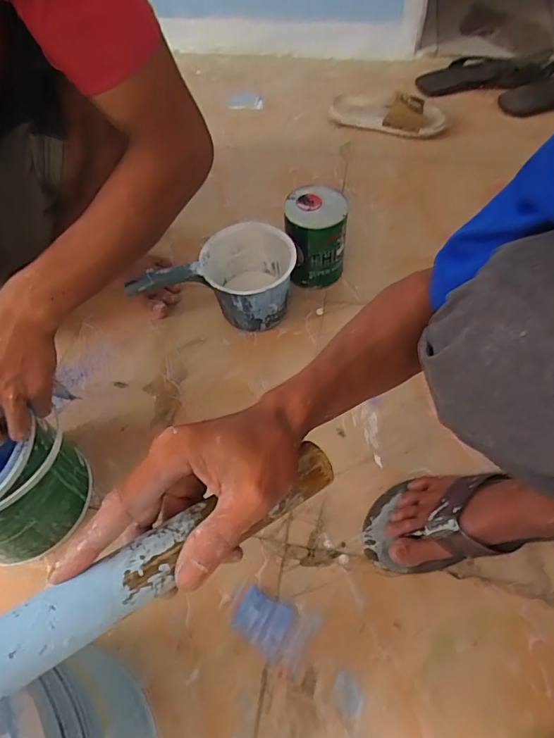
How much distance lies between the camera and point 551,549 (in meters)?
0.592

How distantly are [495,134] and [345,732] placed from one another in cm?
107.5

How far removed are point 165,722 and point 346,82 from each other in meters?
1.270

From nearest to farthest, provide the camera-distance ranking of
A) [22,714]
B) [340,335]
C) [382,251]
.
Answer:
[22,714] → [340,335] → [382,251]

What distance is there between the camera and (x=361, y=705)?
0.518 meters

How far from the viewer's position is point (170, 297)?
32.32 inches

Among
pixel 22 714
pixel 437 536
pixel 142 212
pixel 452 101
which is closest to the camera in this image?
pixel 22 714

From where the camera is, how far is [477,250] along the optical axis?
324 mm

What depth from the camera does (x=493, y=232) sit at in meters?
0.318

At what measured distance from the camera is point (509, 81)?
110.5cm

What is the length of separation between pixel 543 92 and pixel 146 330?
1.005 meters

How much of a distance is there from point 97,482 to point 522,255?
23.55 inches

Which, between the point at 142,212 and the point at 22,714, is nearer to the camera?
the point at 22,714

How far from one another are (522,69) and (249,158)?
67.6 centimetres

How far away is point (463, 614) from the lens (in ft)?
1.835

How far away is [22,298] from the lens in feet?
1.468

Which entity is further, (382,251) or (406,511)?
(382,251)

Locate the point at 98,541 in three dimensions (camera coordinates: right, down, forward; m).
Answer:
(-0.092, 0.090, 0.249)

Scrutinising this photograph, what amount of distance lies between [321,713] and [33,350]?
0.477m

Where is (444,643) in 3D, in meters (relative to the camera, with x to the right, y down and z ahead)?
(0.190, 0.312, 0.545)

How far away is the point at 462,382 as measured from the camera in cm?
28.6

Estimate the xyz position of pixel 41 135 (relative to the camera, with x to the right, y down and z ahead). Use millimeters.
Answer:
(-263, -262, 539)

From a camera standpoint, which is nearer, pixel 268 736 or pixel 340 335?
pixel 340 335
